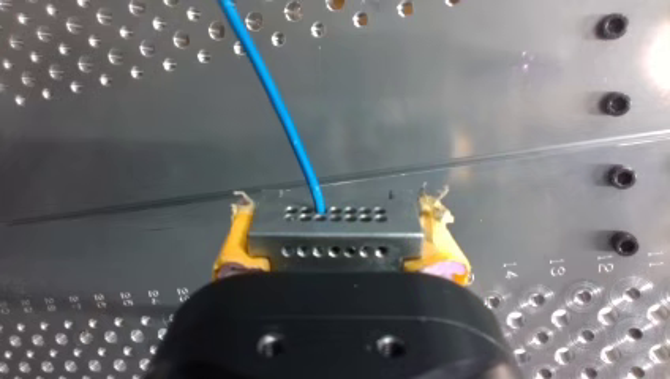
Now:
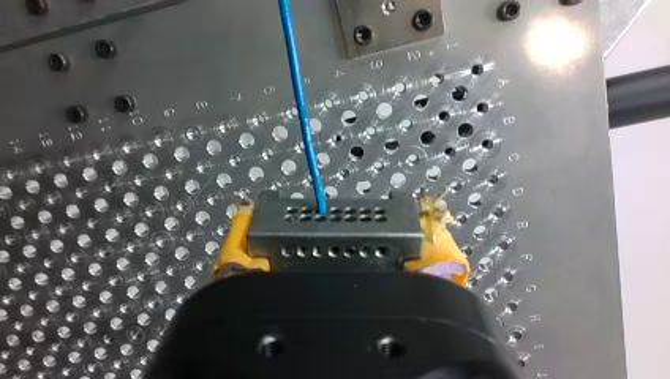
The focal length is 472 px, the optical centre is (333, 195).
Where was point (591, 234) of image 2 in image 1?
out of view
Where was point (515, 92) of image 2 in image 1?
out of view
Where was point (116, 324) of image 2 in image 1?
out of view
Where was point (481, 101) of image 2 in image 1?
out of view
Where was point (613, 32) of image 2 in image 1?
out of view
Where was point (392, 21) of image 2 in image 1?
out of view
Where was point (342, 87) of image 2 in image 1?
out of view
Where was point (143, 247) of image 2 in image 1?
out of view
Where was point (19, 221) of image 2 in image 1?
hidden
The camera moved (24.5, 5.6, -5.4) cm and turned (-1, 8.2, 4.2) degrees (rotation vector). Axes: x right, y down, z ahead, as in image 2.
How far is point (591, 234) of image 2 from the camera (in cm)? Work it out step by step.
In image 1: out of view, so can't triangulate
Depth ≈ 26.8 cm
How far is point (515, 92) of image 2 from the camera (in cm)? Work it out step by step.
In image 1: out of view, so can't triangulate
Depth ≈ 25.0 cm
